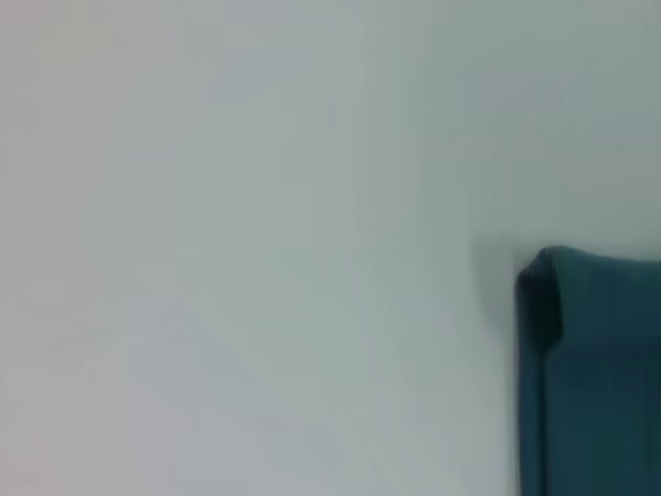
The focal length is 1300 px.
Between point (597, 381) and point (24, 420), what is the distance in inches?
3.92

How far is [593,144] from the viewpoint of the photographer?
10.46 inches

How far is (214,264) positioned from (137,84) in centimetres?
3.7

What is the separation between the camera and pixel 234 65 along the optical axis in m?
0.243

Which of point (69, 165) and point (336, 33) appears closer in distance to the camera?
point (69, 165)

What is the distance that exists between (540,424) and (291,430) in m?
0.046

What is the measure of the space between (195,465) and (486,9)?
0.122 m

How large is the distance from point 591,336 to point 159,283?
77mm

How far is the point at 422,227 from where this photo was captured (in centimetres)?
24.0

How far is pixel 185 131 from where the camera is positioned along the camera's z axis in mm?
232

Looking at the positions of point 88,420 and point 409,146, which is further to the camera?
point 409,146

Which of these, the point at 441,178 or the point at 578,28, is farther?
the point at 578,28

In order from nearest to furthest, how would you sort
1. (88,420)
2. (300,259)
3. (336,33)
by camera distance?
(88,420) < (300,259) < (336,33)

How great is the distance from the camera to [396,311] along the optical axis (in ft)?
0.752

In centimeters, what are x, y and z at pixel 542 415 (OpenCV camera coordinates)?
(3.7, 3.0, 22.8)

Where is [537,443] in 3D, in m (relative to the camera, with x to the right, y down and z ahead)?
(0.036, 0.034, 0.225)

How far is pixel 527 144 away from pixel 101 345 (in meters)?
0.098

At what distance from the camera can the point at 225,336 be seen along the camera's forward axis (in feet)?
0.706

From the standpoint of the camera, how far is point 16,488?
0.192 metres

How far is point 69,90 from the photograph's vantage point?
0.749ft

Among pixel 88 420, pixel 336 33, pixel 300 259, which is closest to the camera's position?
pixel 88 420

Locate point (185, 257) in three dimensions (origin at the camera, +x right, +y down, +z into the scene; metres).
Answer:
(-0.024, 0.002, 0.220)

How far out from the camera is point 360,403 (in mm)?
218
